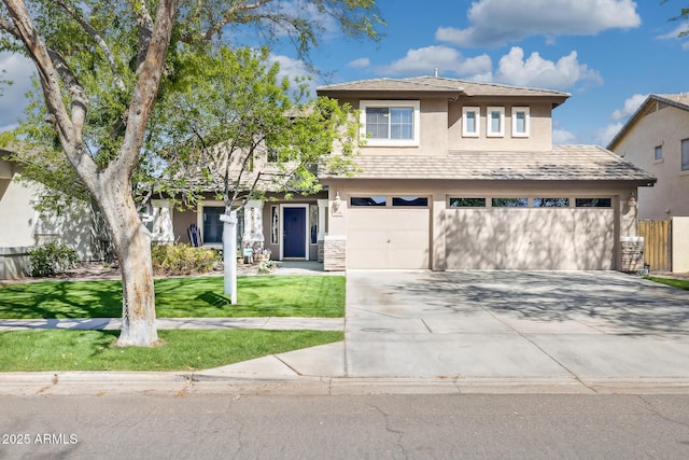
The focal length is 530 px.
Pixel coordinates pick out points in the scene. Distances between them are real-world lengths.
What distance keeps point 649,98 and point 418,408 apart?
1022 inches

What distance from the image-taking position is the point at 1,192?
61.5 ft

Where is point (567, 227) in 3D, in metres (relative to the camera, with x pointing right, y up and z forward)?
(7.67, 0.07, 18.33)

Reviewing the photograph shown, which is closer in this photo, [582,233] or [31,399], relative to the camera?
[31,399]

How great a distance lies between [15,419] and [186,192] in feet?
44.2

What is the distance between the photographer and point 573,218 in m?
18.3

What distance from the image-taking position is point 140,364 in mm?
6875

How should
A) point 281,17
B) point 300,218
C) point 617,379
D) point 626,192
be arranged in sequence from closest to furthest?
point 617,379 < point 281,17 < point 626,192 < point 300,218

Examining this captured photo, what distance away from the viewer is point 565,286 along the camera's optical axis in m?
14.8

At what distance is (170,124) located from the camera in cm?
1572

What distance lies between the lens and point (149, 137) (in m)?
16.2

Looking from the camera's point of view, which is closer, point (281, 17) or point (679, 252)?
point (281, 17)

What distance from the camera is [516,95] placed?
20.6 metres

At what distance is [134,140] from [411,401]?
205 inches

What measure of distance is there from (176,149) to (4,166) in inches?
270

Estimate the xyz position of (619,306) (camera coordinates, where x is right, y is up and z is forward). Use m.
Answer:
(6.05, -1.68, 11.74)

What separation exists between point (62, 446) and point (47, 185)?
48.8ft

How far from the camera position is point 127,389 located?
631 cm

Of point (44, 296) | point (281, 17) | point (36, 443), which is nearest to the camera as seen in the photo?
point (36, 443)

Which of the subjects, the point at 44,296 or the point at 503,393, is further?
the point at 44,296

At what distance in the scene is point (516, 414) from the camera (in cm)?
554

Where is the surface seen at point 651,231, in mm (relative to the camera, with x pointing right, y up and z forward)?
(10924, -38, 18984)

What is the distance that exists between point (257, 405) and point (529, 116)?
60.8 ft
